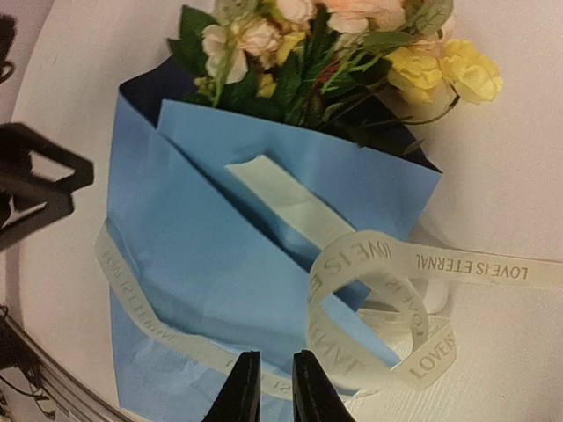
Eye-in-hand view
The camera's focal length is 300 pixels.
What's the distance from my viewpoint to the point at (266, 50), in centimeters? About 20.6 centimeters.
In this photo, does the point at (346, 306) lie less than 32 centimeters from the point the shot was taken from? Yes.
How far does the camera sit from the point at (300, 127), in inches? About 7.7 inches.
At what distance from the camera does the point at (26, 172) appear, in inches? About 4.8 inches.
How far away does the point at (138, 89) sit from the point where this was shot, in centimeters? About 27.7 centimeters.
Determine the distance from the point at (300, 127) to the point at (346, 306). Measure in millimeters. About 121 millimeters.
